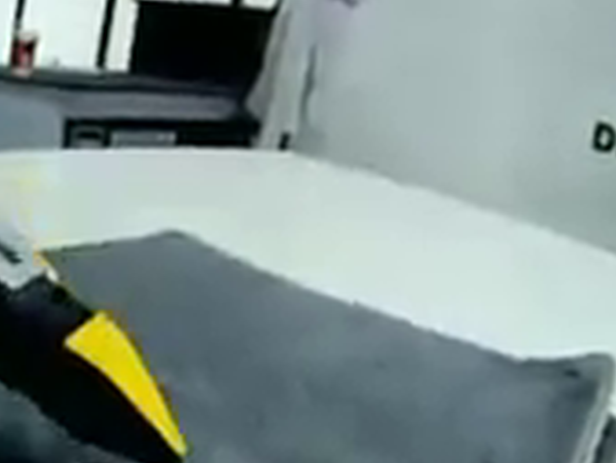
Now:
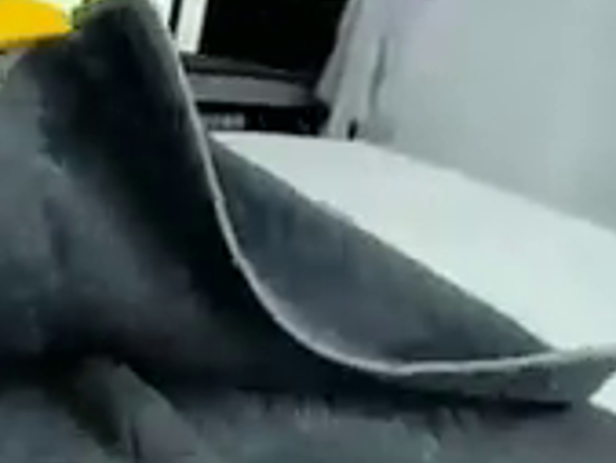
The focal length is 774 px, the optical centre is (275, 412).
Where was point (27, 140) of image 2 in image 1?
moved
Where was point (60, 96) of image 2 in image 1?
moved
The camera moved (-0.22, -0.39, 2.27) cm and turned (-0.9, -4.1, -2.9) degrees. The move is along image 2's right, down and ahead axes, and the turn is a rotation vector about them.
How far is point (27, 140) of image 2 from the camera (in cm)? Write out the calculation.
Same point in image 1: it moved, so can't triangulate
Estimated depth: about 27.2 cm
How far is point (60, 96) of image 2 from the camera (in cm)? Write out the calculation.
Same point in image 1: it moved, so can't triangulate
Estimated depth: about 28.0 cm
